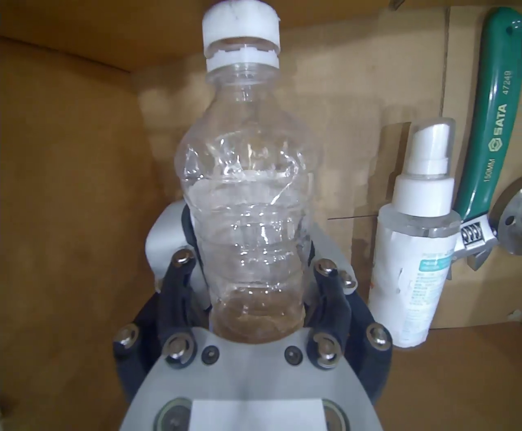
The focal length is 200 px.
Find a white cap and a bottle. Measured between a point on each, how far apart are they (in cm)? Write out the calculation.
White cap: at (423, 192), depth ~ 9.9 cm
Bottle: at (417, 228), depth ~ 10.3 cm
Gap in the image plane ~ 1.9 cm
Depth gap = 10.3 - 9.9 = 0.4 cm
Total distance = sqrt(gap in the image plane**2 + depth gap**2) = sqrt(1.9**2 + 0.4**2) = 1.9 cm
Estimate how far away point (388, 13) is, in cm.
8.6
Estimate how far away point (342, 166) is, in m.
0.121
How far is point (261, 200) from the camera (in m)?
0.081
